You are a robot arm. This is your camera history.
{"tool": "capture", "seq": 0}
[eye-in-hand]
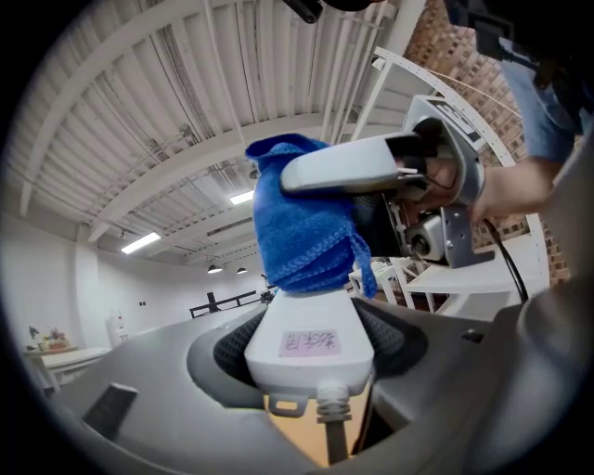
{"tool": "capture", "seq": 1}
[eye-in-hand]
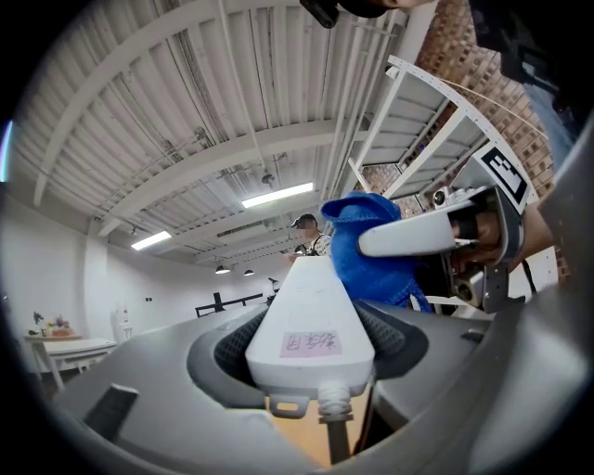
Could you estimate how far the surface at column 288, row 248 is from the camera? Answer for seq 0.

It's 10.0cm away.

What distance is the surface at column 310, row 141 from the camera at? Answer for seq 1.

The camera is 159.8cm from the surface at column 310, row 141.

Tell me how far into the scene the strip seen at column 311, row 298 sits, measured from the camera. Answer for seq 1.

It's 10.3cm away.

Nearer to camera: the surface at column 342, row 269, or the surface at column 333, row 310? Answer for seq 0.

The surface at column 333, row 310, I think.

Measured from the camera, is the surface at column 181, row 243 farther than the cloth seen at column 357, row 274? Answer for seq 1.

yes

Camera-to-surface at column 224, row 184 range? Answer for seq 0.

Its depth is about 220.8cm.

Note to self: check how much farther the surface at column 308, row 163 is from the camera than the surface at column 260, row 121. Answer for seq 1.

Roughly 92.4cm.

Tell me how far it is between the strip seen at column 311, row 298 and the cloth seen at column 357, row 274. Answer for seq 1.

Around 4.3cm.

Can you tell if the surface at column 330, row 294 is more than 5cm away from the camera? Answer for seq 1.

yes

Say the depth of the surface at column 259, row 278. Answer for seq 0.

Estimated at 412.2cm.

